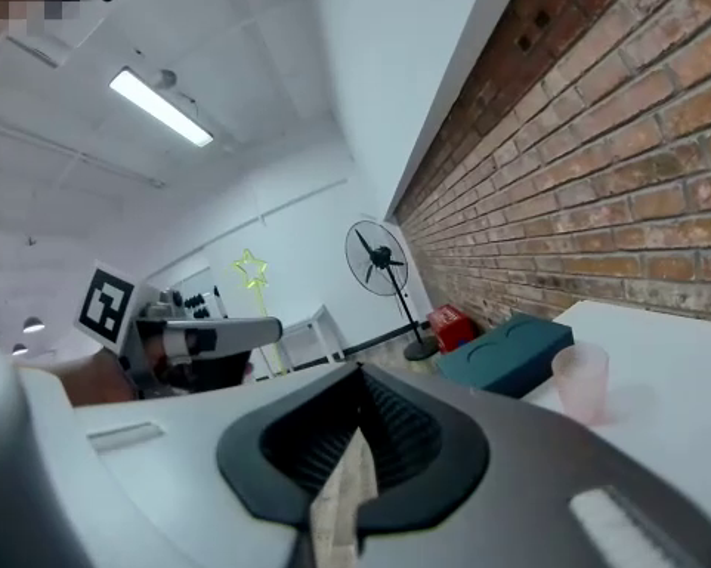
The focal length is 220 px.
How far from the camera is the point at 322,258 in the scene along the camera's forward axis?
2.75 meters

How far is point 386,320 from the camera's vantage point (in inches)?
110.73

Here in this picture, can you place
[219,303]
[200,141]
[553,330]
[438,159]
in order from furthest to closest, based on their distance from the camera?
[219,303] → [200,141] → [438,159] → [553,330]

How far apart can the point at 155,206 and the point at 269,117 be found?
2.41 m

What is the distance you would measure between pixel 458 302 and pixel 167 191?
13.870ft

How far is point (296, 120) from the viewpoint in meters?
2.46

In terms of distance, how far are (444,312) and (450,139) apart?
107.4 centimetres

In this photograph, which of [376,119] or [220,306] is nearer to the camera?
[376,119]

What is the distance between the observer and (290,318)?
2.88 meters

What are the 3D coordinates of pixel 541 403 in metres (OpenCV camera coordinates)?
(0.297, 0.202, 0.280)

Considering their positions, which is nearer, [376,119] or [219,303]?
[376,119]

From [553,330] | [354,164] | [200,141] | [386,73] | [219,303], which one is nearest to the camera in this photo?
[553,330]

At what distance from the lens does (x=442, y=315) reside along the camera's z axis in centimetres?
142.0

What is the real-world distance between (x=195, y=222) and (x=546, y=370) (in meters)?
3.78

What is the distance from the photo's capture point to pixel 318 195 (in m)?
2.65

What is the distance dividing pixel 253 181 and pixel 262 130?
2.277ft

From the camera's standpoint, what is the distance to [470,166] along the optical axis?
2.309 feet

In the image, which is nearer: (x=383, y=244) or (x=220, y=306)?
(x=383, y=244)

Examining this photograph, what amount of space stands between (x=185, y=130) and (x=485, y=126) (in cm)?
246.0

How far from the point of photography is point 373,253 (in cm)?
211.9

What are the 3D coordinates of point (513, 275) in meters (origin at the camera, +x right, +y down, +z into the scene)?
(0.602, -0.018, 0.743)

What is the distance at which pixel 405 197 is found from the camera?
1712 millimetres

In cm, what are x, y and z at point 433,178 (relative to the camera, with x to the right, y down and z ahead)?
(41.4, -55.1, 105.1)
